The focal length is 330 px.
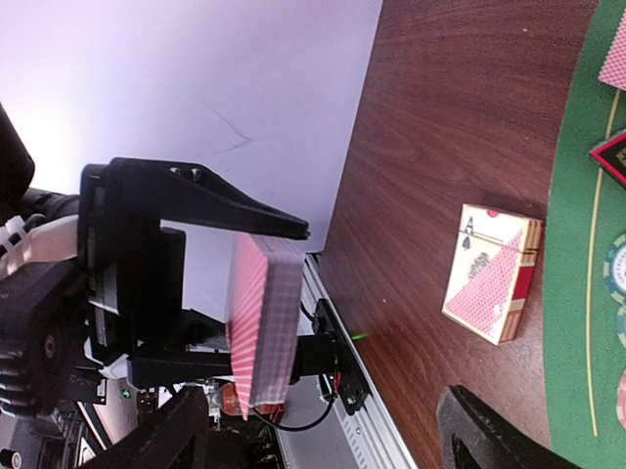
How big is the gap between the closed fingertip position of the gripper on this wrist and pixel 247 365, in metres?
0.04

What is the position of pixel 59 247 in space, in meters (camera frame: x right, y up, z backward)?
(-0.109, -0.006, -0.110)

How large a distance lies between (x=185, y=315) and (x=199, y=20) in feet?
1.40

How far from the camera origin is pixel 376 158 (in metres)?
0.42

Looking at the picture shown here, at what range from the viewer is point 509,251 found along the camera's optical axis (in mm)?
199

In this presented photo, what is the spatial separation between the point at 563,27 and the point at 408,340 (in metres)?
0.32

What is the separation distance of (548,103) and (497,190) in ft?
0.26

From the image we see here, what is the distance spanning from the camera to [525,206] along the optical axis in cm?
20.6

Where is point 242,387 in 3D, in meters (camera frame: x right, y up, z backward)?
(-0.030, -0.061, -0.118)

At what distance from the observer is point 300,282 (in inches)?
4.36

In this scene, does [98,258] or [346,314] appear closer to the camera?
[98,258]

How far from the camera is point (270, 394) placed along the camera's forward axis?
11.3 centimetres

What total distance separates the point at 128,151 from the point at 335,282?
0.40 meters

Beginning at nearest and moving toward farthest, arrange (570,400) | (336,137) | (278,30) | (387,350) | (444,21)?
(570,400) < (444,21) < (387,350) < (278,30) < (336,137)

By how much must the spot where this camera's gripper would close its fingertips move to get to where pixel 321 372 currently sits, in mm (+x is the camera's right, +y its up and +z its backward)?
(3, -152, -368)

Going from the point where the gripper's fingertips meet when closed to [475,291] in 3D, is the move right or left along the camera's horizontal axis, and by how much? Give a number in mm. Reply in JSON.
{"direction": "right", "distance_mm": 116}

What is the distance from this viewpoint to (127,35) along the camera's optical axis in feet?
1.23

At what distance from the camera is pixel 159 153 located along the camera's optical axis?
1.580ft

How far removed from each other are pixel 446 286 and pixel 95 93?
1.786 feet

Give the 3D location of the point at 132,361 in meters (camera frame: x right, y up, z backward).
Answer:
(-0.086, -0.060, -0.130)

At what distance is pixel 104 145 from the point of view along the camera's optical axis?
1.463 feet

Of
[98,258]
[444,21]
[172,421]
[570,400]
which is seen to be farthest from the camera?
[444,21]

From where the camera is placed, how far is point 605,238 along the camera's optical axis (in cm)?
14.3

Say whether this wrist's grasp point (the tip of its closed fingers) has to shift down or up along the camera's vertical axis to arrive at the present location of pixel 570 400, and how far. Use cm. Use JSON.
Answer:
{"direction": "down", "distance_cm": 5.3}

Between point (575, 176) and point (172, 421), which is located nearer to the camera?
point (172, 421)

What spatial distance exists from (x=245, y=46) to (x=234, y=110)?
4.02 inches

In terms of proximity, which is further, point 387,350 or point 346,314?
point 346,314
